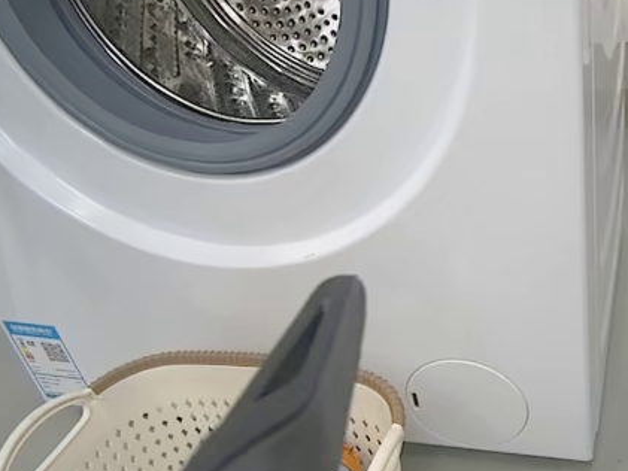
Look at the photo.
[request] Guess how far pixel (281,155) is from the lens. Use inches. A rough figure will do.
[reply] Approx. 22 inches.
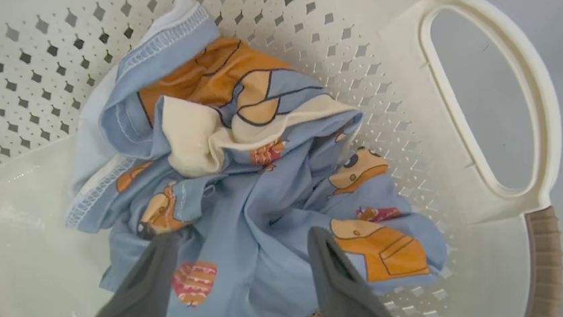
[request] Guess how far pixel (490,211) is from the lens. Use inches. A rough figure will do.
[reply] Approx. 6 inches.
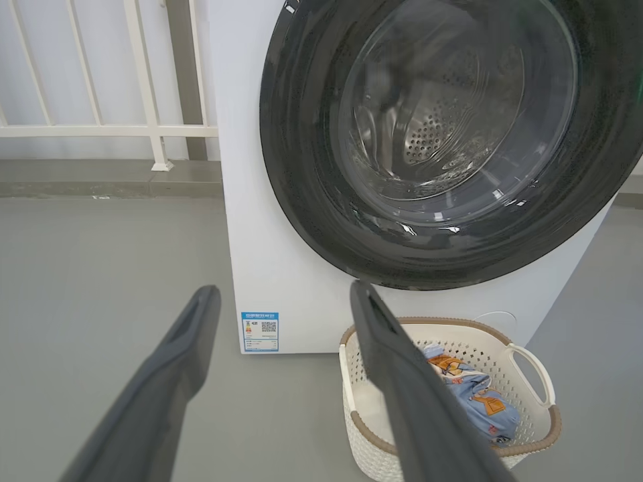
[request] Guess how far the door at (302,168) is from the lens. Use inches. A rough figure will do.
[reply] Approx. 16 inches.
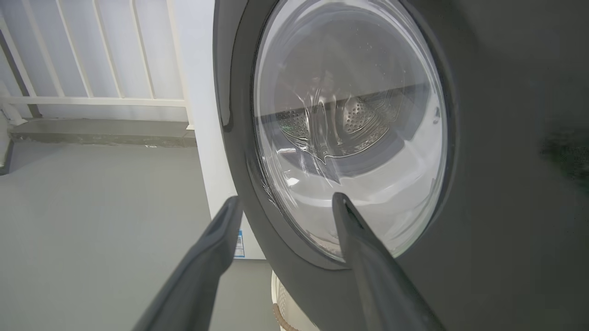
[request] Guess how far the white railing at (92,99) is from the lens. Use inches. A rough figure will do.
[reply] Approx. 47 inches.
